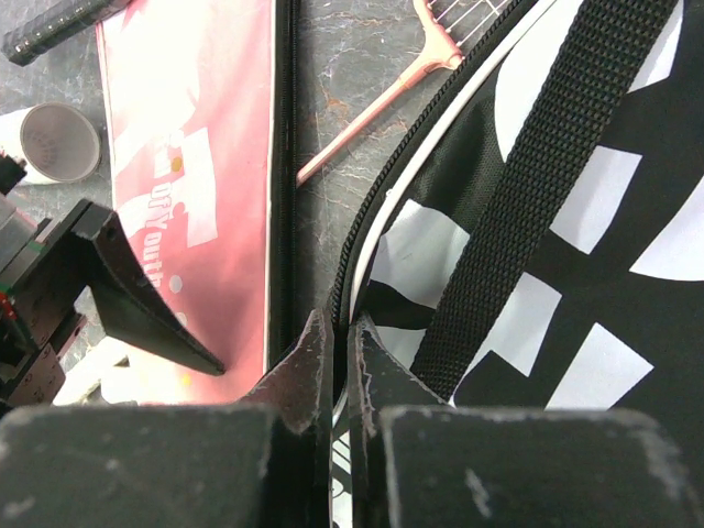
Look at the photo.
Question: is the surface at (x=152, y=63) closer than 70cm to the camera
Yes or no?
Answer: Yes

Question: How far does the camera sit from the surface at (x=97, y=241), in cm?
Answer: 21.7cm

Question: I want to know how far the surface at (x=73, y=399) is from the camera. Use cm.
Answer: 41.5cm

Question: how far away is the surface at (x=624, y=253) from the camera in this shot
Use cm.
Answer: 19.6cm

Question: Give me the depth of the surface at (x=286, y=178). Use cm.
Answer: 28.8cm

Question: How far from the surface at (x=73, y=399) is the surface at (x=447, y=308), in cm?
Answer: 38.9cm

